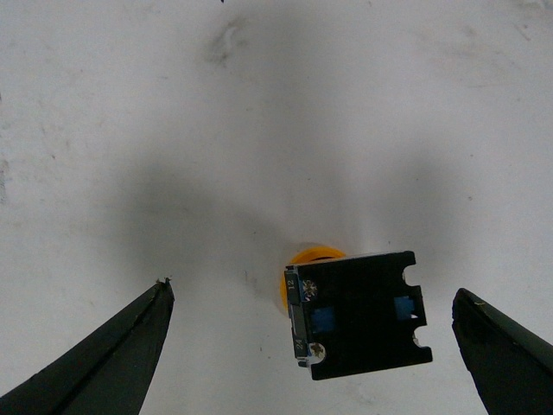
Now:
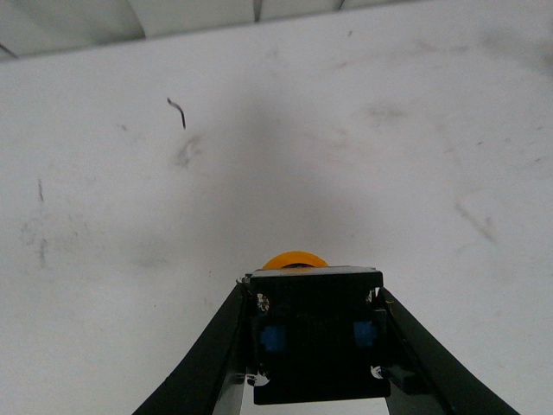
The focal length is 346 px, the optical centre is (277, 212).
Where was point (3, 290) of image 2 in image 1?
out of view
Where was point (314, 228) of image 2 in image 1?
[414, 179]
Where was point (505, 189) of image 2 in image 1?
out of view
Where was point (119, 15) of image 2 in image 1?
out of view
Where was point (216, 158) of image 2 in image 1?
[270, 55]
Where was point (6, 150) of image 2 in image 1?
out of view
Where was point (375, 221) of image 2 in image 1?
[506, 177]
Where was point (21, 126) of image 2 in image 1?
out of view
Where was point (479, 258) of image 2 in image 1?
out of view
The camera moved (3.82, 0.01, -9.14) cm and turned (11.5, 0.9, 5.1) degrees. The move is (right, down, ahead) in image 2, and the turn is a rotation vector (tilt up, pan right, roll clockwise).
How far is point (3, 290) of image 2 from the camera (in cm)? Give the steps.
Match in image 1: out of view, so can't triangulate
Depth ≈ 24.9 cm
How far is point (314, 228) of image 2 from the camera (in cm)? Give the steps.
Match in image 1: (414, 179)
Lens distortion: small
With the camera's turn undone = (414, 179) rotated by (-11.5, -0.9, -5.1) degrees = (407, 237)
Disparity in x = 407 - 314 = 93 px
Pixels from centre = 407 - 277 = 130 px
Depth = (focal length × move right - pixels from centre × move ahead) / disparity = (346 × 3.82 - 130 × (-9.14)) / 93 = (1321.72 - (-1188.2)) / 93 = 2509.92 / 93 = 27.0 cm
